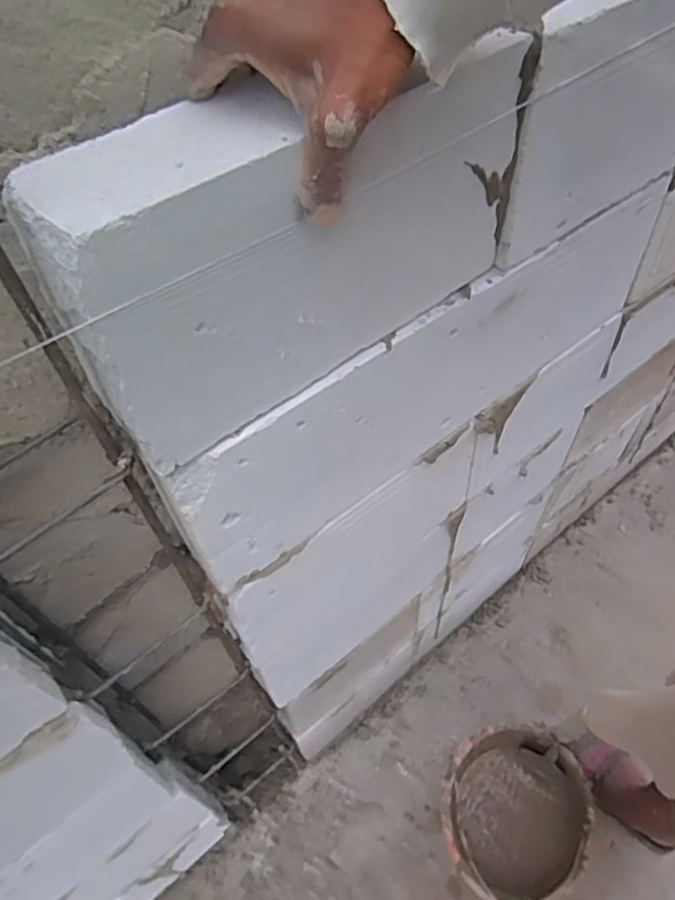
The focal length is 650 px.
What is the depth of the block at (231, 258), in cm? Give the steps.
Edge pixels: (45, 291), (529, 46)
Real size ~ 36.8 cm
Apparent size = sqrt((529 - 45)**2 + (291 - 46)**2) = 542 px
Distance from the camera = focal length * real size / apparent size = 650 * 36.8 / 542 = 44.1 cm
